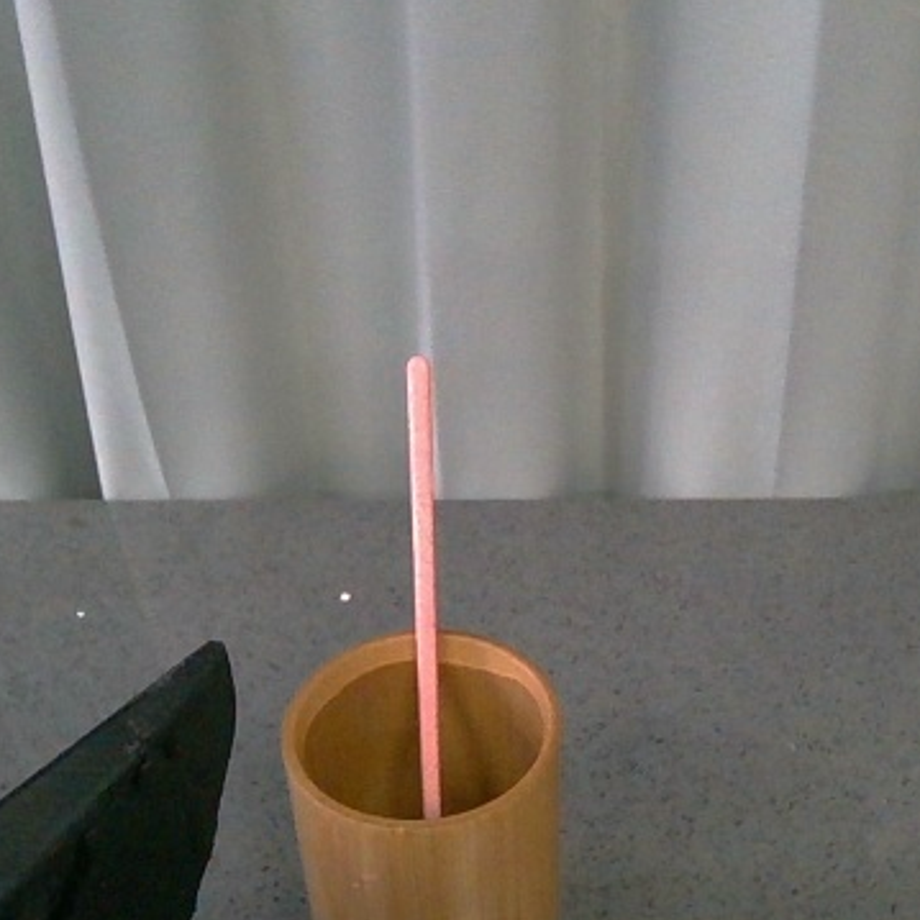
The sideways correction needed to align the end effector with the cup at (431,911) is 4.1 cm to the left.
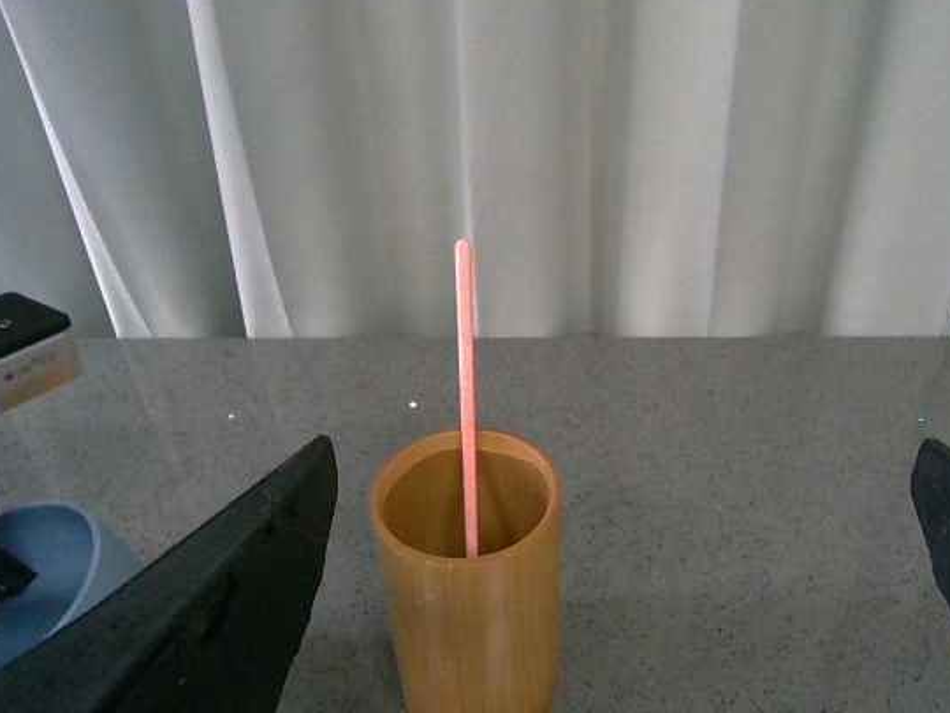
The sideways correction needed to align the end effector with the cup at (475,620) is 4.0 cm to the left.
